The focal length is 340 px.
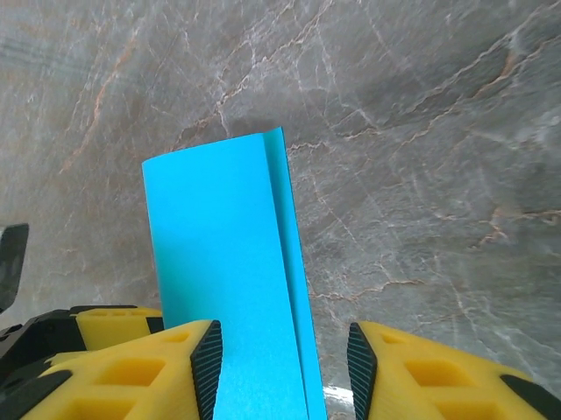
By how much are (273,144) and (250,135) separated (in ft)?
0.040

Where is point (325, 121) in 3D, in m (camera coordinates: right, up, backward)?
(0.019, 0.038, -0.153)

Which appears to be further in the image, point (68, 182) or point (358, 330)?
point (68, 182)

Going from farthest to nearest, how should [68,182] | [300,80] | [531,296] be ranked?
[68,182] → [300,80] → [531,296]

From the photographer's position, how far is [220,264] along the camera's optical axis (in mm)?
175

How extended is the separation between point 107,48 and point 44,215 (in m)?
0.208

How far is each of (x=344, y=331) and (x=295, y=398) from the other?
0.043 meters

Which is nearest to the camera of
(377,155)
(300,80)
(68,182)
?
(377,155)

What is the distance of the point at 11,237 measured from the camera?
0.538 feet

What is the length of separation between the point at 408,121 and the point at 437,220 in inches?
1.54

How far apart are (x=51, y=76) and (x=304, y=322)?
0.365 meters

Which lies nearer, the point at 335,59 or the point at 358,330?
the point at 358,330

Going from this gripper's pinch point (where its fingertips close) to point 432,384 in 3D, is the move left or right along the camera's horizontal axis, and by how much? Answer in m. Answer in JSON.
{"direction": "right", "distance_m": 0.031}

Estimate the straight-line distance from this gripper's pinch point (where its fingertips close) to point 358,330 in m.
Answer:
0.021

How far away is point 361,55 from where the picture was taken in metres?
0.141

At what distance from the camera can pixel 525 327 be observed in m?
0.110

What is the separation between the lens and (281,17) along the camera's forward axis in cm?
16.6

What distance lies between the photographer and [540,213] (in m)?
0.107

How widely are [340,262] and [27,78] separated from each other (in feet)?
1.444

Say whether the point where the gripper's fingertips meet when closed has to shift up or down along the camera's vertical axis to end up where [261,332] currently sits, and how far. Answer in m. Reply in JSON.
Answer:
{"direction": "down", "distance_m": 0.025}

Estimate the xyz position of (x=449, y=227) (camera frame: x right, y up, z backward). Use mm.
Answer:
(60, -8, -123)

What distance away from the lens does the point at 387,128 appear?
0.136m

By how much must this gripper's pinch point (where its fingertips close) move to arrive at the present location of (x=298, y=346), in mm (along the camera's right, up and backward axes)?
(6, -31, -69)

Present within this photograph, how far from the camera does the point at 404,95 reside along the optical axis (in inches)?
5.17

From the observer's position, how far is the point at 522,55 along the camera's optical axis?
10.8 cm

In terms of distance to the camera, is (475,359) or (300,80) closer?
(475,359)

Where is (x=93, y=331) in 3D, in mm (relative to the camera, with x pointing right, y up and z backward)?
(-112, -73, -199)
